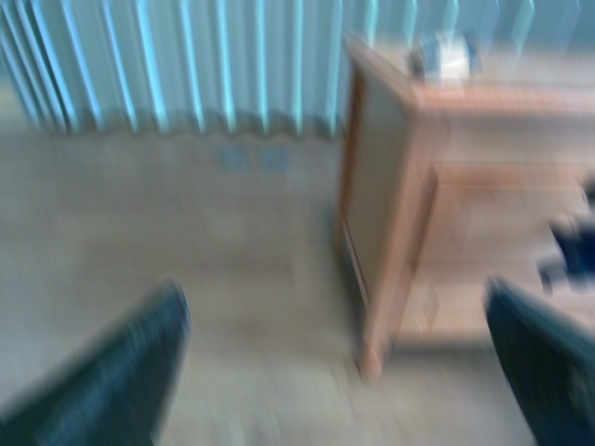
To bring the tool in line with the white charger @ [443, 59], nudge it right.
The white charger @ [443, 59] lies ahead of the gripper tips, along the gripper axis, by 14 inches.
